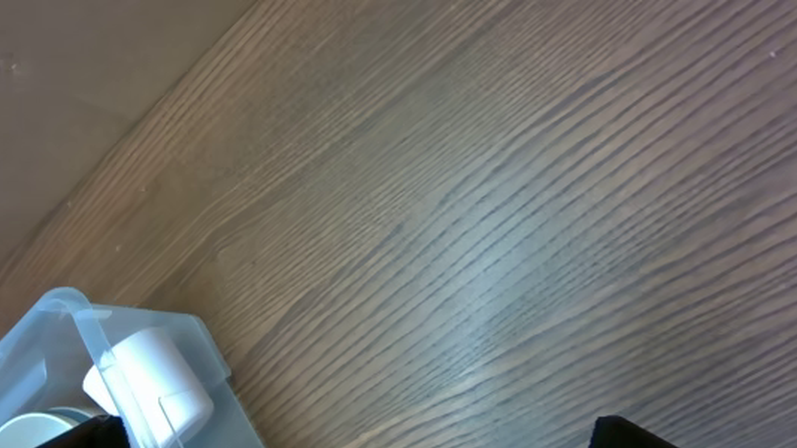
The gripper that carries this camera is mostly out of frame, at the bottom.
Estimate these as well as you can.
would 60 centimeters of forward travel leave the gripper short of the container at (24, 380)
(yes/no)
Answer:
No
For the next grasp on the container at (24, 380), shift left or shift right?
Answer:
Left
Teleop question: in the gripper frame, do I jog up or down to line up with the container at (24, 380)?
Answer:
Down
